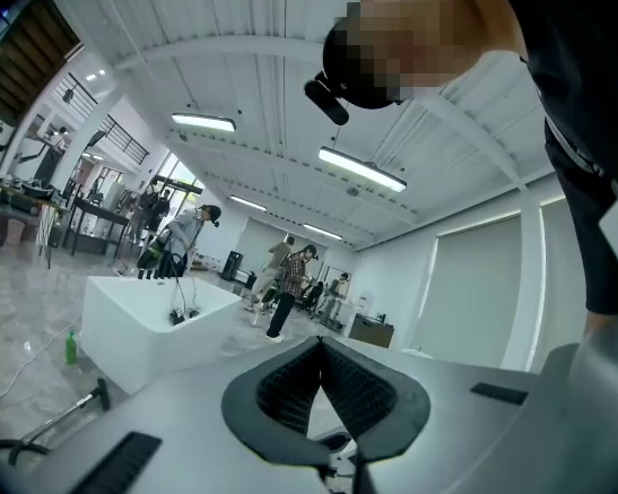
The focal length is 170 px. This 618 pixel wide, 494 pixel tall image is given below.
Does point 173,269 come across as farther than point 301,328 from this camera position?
No

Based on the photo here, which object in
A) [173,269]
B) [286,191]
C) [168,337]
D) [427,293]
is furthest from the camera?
[286,191]

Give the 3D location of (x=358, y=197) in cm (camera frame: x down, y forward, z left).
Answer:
(-88.2, 287.9, -86.6)

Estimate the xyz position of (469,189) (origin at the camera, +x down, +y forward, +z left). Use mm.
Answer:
(-822, 1742, -2178)

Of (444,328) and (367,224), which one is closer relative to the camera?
(444,328)

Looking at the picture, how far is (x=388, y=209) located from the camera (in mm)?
2907

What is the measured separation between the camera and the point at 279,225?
5005 mm

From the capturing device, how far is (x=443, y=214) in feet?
7.427

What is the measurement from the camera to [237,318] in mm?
2824

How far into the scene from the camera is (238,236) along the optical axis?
5007 millimetres

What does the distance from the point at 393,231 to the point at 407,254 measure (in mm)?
794

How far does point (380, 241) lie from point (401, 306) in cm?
201.1

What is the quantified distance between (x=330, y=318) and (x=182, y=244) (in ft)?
13.338

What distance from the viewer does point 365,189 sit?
2.885m

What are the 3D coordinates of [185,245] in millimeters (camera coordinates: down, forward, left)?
(-23, 1694, 1370)

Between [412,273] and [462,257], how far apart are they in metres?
0.987

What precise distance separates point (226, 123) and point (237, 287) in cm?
378.5

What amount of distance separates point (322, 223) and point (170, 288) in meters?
3.844

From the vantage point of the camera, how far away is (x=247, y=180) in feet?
13.802

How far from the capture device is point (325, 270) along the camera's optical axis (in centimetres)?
494.7

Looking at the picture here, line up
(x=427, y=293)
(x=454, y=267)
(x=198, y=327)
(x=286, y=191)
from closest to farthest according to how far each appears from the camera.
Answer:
(x=198, y=327) → (x=454, y=267) → (x=427, y=293) → (x=286, y=191)

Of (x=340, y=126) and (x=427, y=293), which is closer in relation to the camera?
(x=340, y=126)

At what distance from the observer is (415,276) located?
2750 mm
